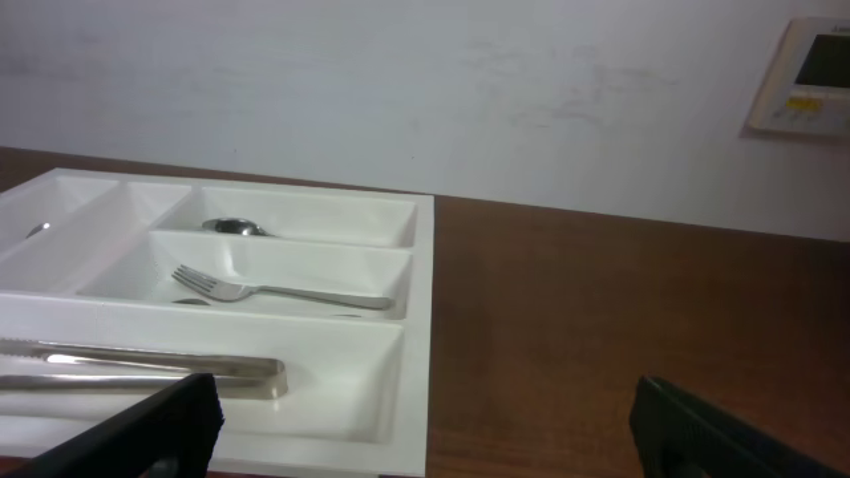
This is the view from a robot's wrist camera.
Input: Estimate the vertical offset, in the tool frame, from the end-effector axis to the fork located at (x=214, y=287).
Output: down: 13.3 cm
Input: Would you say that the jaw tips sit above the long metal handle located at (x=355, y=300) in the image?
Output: no
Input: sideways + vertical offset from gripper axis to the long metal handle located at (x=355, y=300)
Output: left: 6.2 cm, then down: 14.5 cm
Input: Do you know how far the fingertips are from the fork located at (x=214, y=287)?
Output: 35.2 cm
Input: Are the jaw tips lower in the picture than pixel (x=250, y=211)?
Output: yes
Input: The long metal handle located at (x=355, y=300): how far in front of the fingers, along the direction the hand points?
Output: 26.2 cm
